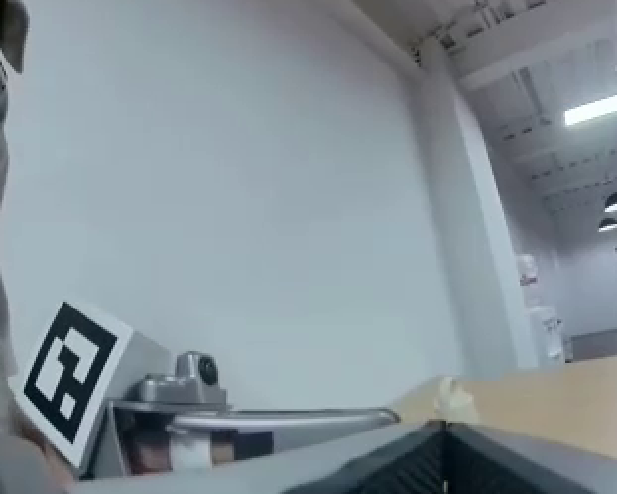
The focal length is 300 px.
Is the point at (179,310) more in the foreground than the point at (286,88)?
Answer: yep
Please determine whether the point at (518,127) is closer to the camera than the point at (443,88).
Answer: nope
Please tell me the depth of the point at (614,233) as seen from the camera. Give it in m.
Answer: ~3.06 m
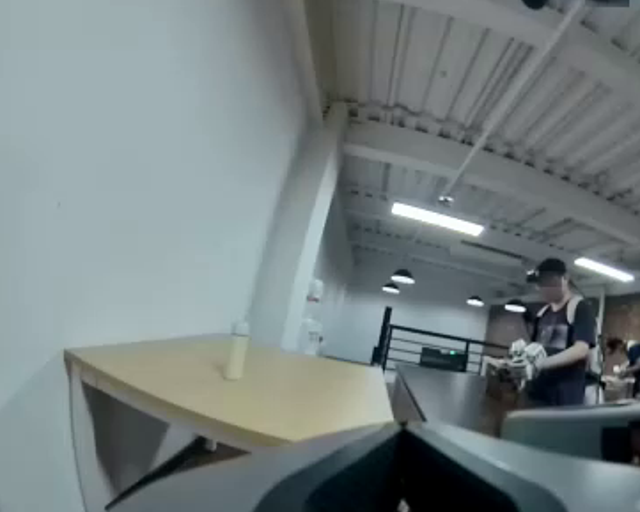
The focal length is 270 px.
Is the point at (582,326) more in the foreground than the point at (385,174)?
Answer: yep
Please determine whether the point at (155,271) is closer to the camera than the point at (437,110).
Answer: yep
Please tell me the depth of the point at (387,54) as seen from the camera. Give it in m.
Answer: ~1.74 m
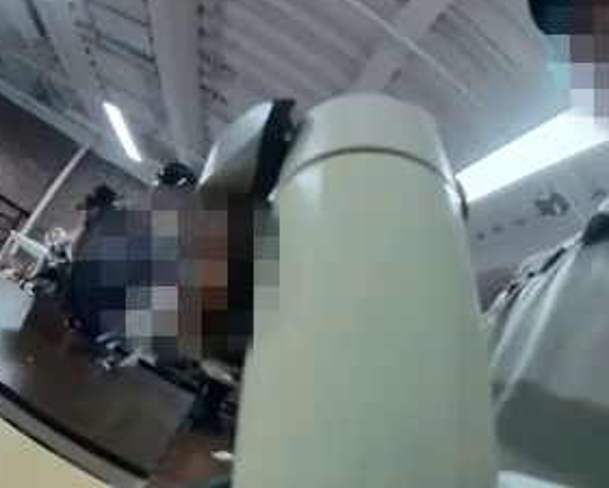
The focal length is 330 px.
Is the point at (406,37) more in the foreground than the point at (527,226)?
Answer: yep
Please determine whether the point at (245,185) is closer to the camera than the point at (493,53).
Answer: yep
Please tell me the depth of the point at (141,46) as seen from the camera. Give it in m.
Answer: ~3.00 m
